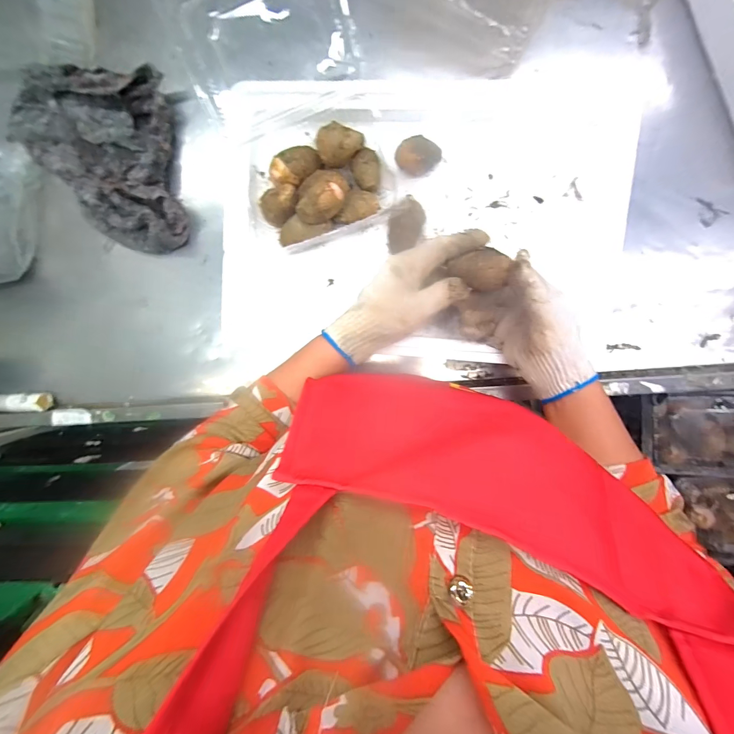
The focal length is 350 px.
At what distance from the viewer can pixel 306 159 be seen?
15.73 inches

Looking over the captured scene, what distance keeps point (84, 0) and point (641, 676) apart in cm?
76.3

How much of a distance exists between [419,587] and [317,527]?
0.056 metres

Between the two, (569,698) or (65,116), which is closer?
(569,698)

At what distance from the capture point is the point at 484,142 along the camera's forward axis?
0.406 metres

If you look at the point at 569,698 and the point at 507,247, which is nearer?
the point at 569,698

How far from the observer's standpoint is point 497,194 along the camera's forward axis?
40.9cm

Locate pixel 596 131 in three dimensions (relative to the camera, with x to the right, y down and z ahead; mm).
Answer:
(255, -261, 388)

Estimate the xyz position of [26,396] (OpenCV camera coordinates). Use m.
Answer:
(-0.476, 0.041, 0.489)

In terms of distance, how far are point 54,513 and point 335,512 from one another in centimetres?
39.5

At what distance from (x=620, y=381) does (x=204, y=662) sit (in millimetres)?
471

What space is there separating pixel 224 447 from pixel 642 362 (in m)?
0.486

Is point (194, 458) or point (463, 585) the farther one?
point (194, 458)

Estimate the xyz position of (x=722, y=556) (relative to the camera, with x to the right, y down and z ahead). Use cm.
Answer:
(51.0, 27.1, 50.2)

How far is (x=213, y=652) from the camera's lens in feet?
0.420

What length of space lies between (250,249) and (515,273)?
301mm

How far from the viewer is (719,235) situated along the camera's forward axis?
0.409 m

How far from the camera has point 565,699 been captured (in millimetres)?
141

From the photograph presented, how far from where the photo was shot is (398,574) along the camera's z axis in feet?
0.546

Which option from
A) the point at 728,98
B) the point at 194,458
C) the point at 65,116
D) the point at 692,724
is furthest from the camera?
the point at 65,116

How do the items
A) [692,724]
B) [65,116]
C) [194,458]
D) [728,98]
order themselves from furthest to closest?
1. [65,116]
2. [728,98]
3. [194,458]
4. [692,724]

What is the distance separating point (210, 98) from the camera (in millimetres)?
378

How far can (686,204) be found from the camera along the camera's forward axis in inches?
15.75
